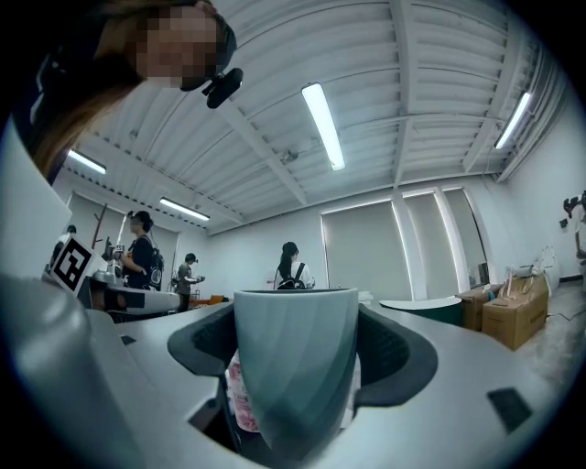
camera depth of the spot at x=206, y=182	294 centimeters.
dist the spot at x=314, y=180 to the spot at x=269, y=186	111 centimeters.
the spot at x=190, y=177 distance to camera	268 centimeters.
